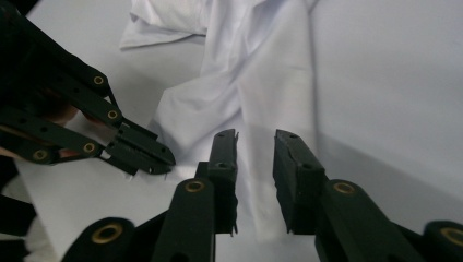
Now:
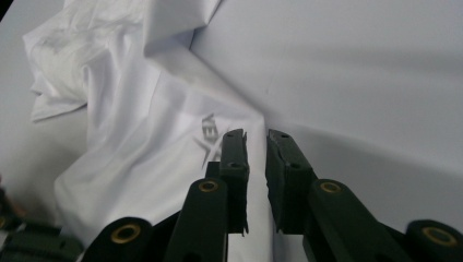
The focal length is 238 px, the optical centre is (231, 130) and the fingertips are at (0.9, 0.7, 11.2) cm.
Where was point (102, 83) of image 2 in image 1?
[223, 13]
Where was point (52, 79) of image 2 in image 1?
[159, 3]
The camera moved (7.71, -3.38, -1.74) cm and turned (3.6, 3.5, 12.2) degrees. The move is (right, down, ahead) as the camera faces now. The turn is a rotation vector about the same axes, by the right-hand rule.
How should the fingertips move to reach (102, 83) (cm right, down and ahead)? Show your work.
Same point in image 1: (223, 13)
Lens distortion: small
Without the rotation = (223, 13) rotated by (-3.6, -3.5, -12.2) degrees = (186, 36)
Disparity in x = 186 − 102 = 84 px
Pixels from centre = 186 − 231 = -45 px
Depth = (focal length × move right − pixels from centre × move ahead) ÷ disparity = (238 × 7.71 − (-45) × (-1.74)) ÷ 84 = (1834.98 − 78.3) ÷ 84 = 1756.68 ÷ 84 = 20.9 cm
Right of the camera ≈ -11.5 cm
Down from the camera ≈ -4.2 cm
Offset = (right, down, depth) − fingertips = (-11.5, -4.2, 20.9) − (0.9, 0.7, 11.2) = (-12.4, -4.9, 9.7) cm
Between the fingers? no
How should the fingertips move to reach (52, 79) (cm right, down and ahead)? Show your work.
Same point in image 1: (159, 3)
Lens distortion: small
Without the rotation = (159, 3) rotated by (-3.6, -3.5, -12.2) degrees = (122, 38)
Disparity in x = 122 − 52 = 70 px
Pixels from centre = 122 − 231 = -109 px
Depth = (focal length × move right − pixels from centre × move ahead) ÷ disparity = (238 × 7.71 − (-109) × (-1.74)) ÷ 70 = (1834.98 − 189.66) ÷ 70 = 1645.32 ÷ 70 = 23.5 cm
Right of the camera = (x − centre x) × depth ÷ focal length = (52 − 231) × 23.5 ÷ 238 = -17.7 cm
Down from the camera = (y − centre y) × depth ÷ focal length = (79 − 130) × 23.5 ÷ 238 = -5.0 cm
Offset = (right, down, depth) − fingertips = (-17.7, -5.0, 23.5) − (0.9, 0.7, 11.2) = (-18.6, -5.7, 12.3) cm
Between the fingers? no
